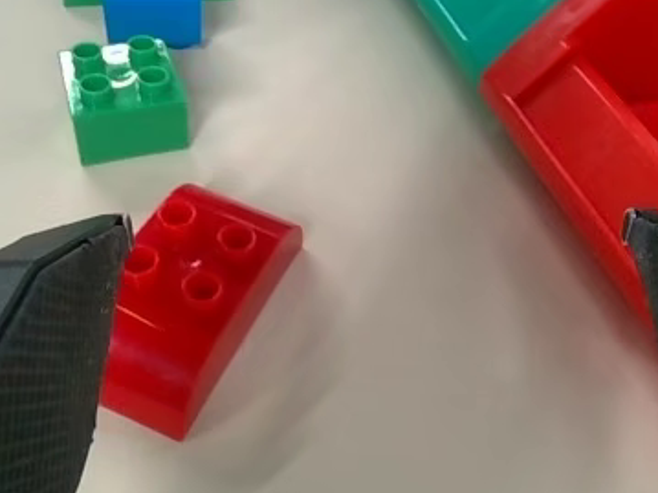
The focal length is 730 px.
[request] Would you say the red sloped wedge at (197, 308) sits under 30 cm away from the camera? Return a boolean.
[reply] True
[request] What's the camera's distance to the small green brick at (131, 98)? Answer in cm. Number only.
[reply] 20.9
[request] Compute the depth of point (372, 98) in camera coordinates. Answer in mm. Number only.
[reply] 245
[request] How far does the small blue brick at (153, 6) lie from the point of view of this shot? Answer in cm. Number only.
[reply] 23.8
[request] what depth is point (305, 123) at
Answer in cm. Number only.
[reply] 23.4
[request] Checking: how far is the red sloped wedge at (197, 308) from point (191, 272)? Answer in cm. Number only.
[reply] 1.0
